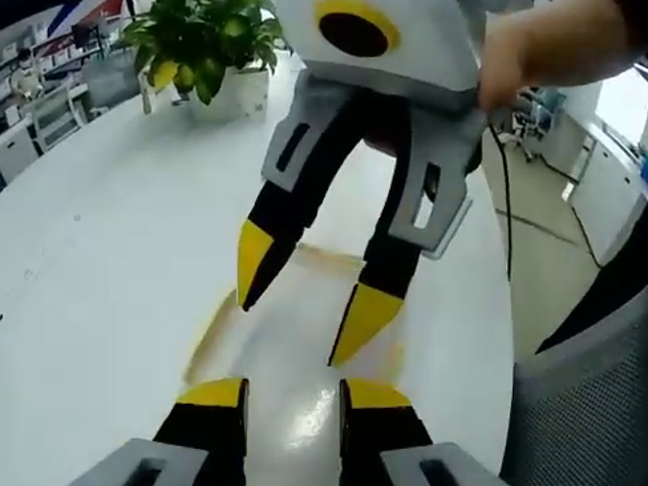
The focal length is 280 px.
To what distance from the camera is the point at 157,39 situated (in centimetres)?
34.4

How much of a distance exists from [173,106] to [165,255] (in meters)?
0.612

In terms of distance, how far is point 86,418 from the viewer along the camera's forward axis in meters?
0.141

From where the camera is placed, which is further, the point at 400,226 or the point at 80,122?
the point at 80,122

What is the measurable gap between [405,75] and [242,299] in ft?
0.434

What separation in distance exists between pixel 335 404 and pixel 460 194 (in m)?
0.172

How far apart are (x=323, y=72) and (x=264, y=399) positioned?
0.215 metres

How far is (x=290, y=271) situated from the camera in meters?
0.276

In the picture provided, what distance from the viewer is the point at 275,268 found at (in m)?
0.148

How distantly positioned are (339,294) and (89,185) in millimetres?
492

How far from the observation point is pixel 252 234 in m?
0.136

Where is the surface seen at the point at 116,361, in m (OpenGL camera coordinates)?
(-0.186, -0.109, -0.187)

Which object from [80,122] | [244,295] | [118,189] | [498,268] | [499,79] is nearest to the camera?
[499,79]

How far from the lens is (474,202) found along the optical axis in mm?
386

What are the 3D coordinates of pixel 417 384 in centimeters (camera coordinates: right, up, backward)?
(8.0, -11.5, -20.2)

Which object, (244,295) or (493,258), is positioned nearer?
(244,295)

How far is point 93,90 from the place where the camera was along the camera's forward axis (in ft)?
4.491

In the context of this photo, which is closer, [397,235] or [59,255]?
[397,235]

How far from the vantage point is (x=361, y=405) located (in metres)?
0.085

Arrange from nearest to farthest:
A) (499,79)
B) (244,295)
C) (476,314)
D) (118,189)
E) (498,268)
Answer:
(499,79), (244,295), (476,314), (498,268), (118,189)

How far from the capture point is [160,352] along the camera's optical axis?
0.202 meters

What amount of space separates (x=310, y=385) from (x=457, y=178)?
0.586 feet

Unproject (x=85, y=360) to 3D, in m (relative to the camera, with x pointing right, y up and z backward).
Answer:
(-0.226, -0.114, -0.179)
